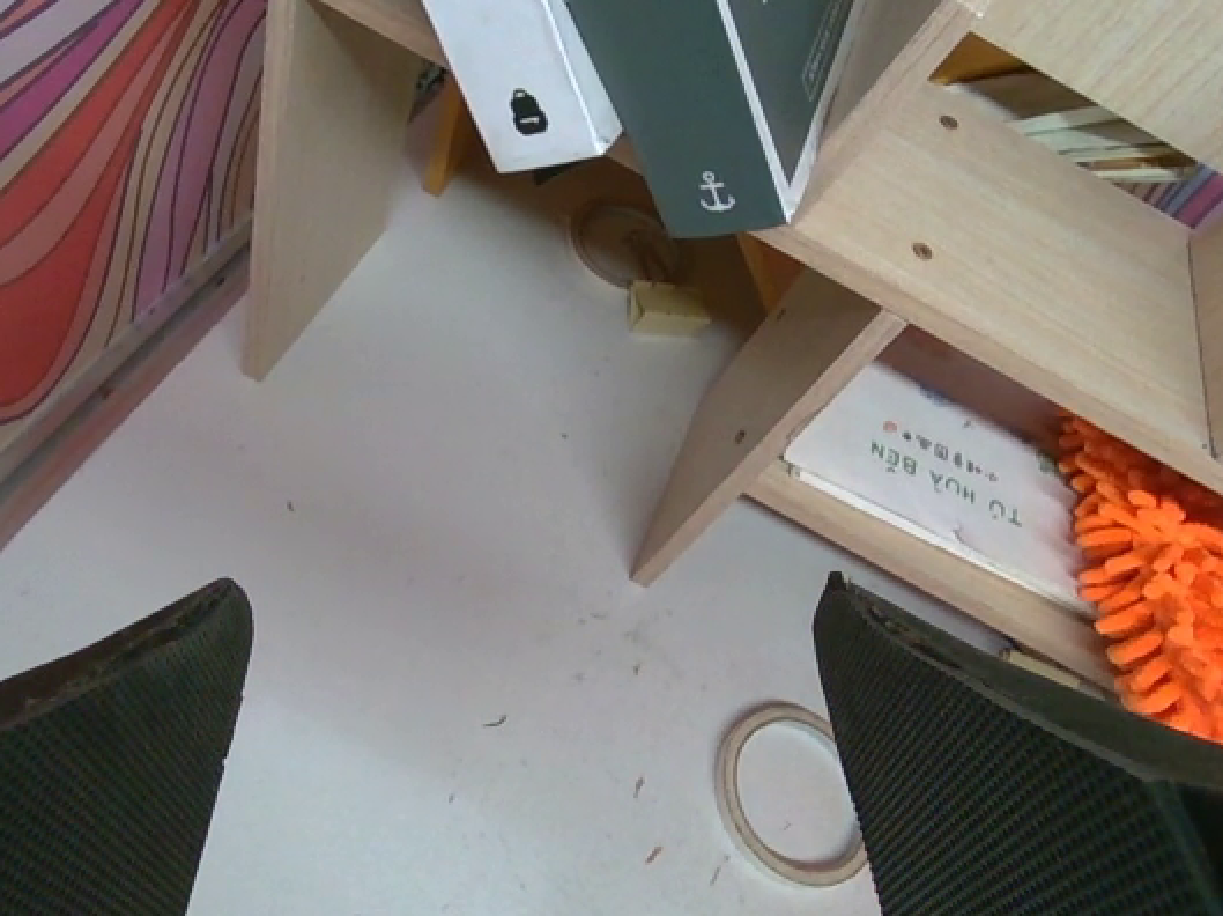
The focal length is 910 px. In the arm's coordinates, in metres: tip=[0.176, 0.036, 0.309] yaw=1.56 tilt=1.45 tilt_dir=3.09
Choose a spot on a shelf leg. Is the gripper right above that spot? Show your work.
Shelf leg: pixel (826, 329)
Spot straight below the gripper: (322, 888)
Gap right in the picture ~ 0.167 m
Gap up in the picture ~ 0.199 m
Picture right, in the arm's axes = (cos(yaw), sin(yaw)) = (cos(1.56), sin(1.56)) = (0.011, 1.000)
Picture up, in the arm's axes = (-sin(yaw), cos(yaw)) = (-1.000, 0.011)
Move = gap right * picture right + gap up * picture up = 0.167 * (0.011, 1.000) + 0.199 * (-1.000, 0.011) = (-0.197, 0.169) m
New position = tip + move = (0.176, 0.036) + (-0.197, 0.169) = (-0.021, 0.205) m
Length of the move = sqrt((-0.197)**2 + 0.169**2) = 0.260 m
Lined up (within 0.02 m)? 0.260 >= 0.02, so no
